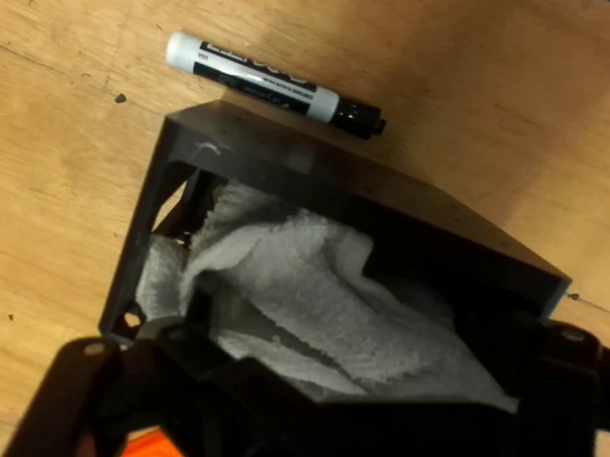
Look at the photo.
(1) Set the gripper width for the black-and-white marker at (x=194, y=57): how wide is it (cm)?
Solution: 1.6 centimeters
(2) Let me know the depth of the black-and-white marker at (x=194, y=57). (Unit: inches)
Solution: 9.6 inches
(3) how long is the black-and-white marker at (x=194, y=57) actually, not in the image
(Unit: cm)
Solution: 12.0 centimeters
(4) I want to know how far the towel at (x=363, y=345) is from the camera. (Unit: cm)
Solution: 14.7 centimeters
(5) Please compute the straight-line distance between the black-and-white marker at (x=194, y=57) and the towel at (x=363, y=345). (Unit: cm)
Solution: 16.9 centimeters
